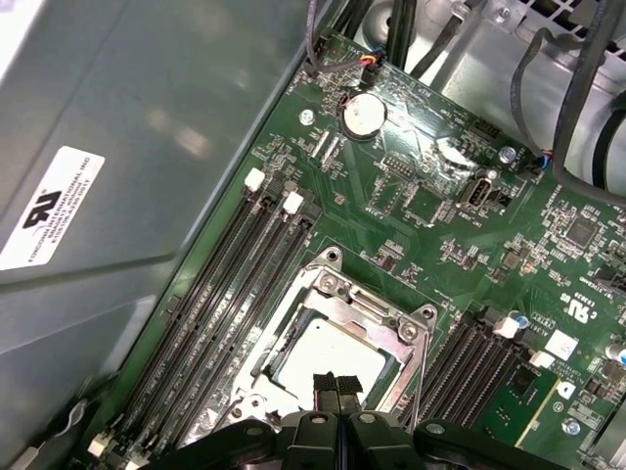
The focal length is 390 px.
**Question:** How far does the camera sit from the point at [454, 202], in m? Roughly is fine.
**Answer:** Depth: 0.19 m.

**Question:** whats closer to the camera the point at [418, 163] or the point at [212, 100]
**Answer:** The point at [212, 100], I think.

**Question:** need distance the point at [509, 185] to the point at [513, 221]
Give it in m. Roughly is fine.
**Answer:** The distance is about 0.02 m.

